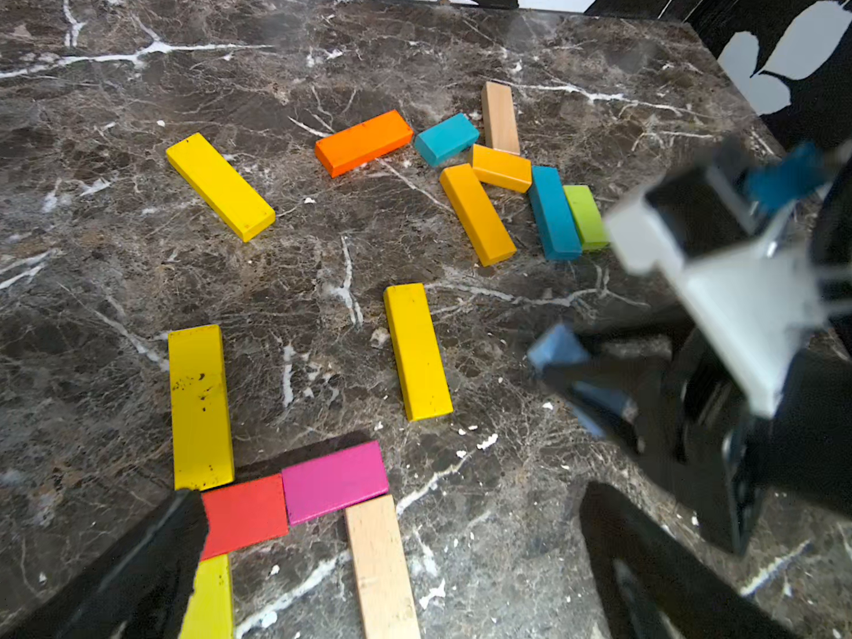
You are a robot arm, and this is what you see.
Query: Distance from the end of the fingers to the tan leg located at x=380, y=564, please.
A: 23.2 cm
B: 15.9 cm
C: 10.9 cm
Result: B
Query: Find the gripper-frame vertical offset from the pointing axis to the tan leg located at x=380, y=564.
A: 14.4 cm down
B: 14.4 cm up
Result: A
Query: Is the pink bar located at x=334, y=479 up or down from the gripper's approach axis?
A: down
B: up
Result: A
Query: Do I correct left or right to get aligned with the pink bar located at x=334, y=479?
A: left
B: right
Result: A
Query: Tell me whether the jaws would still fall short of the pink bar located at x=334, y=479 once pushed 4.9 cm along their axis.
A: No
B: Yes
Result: B
